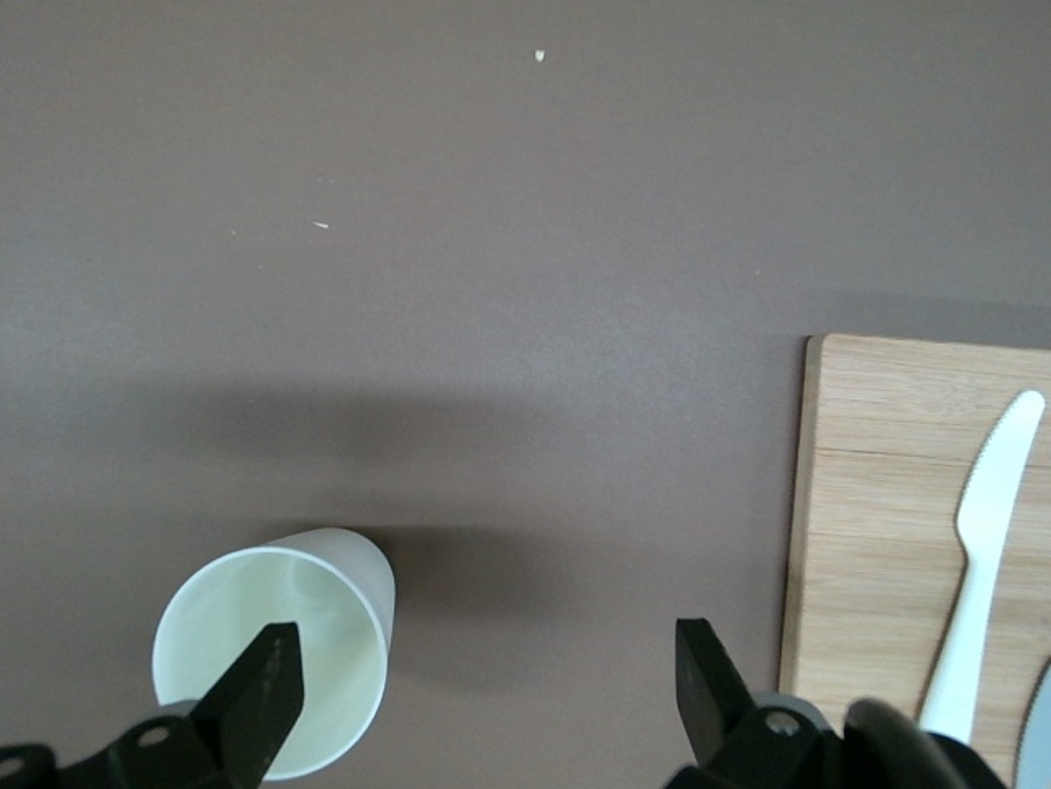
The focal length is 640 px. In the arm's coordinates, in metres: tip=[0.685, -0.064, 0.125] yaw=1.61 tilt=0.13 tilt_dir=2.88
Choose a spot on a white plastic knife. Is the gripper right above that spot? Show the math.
White plastic knife: pixel (977, 576)
Going straight down, the gripper lands at: (492, 531)
Offset right in the image ~ 0.216 m
Offset up in the image ~ -0.022 m
Image right, in the arm's axes = (cos(yaw), sin(yaw)) = (cos(1.61), sin(1.61)) = (-0.039, 0.999)
Image up, in the arm's axes = (-sin(yaw), cos(yaw)) = (-0.999, -0.039)
Move = offset right * image right + offset up * image up = 0.216 * (-0.039, 0.999) + (-0.022) * (-0.999, -0.039) = (0.014, 0.217) m
Goal = tip + move = (0.685, -0.064) + (0.014, 0.217) = (0.699, 0.153) m
Length of the move = sqrt(0.014**2 + 0.217**2) = 0.217 m
Lined up (within 0.02 m)? 0.217 >= 0.02, so no
